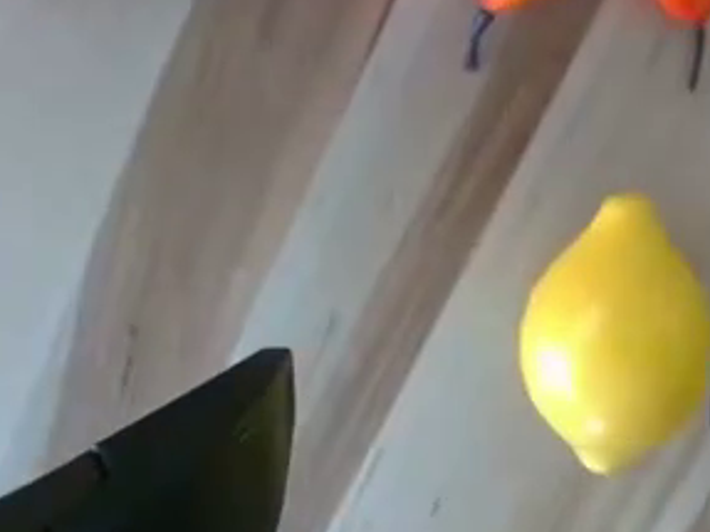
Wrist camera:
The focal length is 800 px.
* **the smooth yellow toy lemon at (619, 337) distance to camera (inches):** 6.5
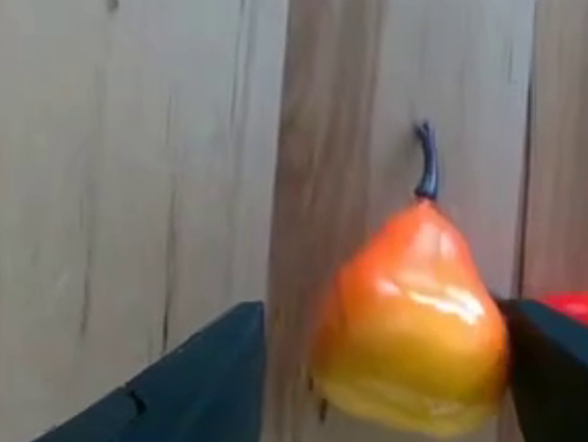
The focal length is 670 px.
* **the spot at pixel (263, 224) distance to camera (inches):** 4.7
